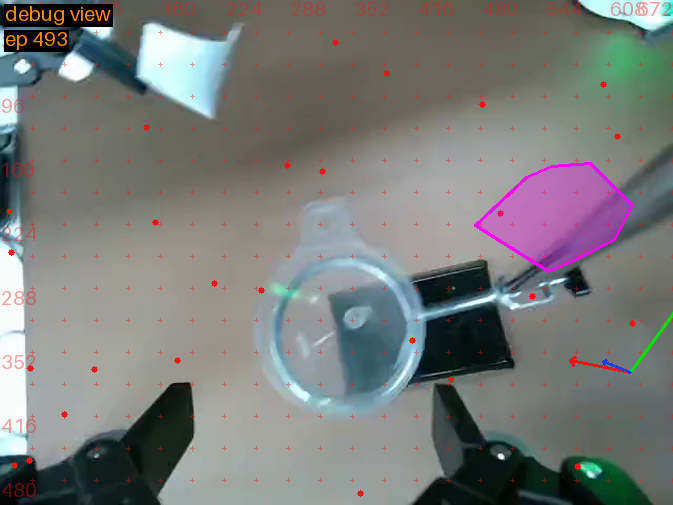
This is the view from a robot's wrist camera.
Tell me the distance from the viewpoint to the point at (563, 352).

480 millimetres

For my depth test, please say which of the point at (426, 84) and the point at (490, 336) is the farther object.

The point at (426, 84)

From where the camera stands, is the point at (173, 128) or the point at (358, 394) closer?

The point at (358, 394)

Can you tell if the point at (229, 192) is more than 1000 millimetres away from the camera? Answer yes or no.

No

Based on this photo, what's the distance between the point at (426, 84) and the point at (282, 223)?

286 millimetres

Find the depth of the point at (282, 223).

588 millimetres

